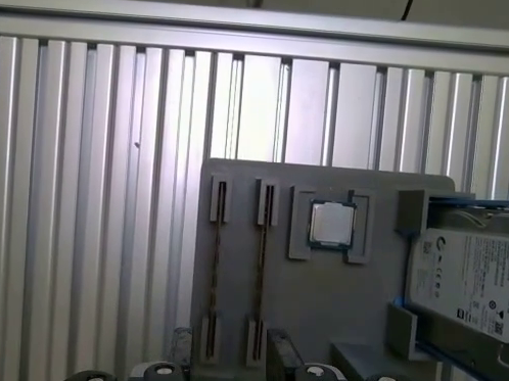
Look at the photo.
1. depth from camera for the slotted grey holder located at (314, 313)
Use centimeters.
32.7 cm
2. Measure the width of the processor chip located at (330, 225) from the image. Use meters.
0.034 m
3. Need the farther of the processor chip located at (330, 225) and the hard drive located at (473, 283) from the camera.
the processor chip
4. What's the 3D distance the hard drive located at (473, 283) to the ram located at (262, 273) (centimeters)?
14.2 cm
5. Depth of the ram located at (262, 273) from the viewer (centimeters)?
32.2 cm
